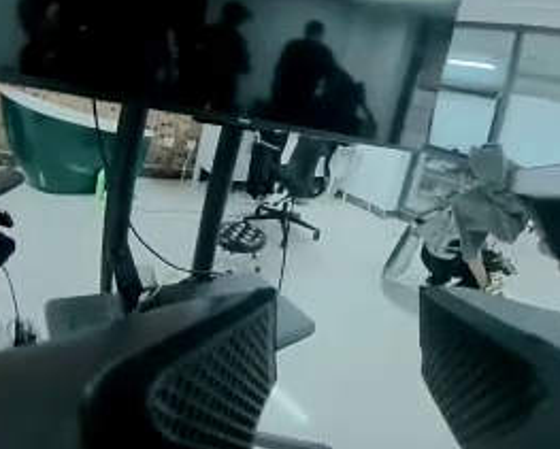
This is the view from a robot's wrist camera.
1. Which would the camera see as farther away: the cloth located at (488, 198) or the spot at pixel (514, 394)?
the cloth located at (488, 198)
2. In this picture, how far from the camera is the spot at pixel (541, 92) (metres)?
2.524 metres
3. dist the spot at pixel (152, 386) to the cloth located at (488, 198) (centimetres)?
28.7 centimetres
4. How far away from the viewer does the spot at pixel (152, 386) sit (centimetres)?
6.1 centimetres
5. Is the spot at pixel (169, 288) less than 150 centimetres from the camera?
yes
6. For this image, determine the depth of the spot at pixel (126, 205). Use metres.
0.614 metres
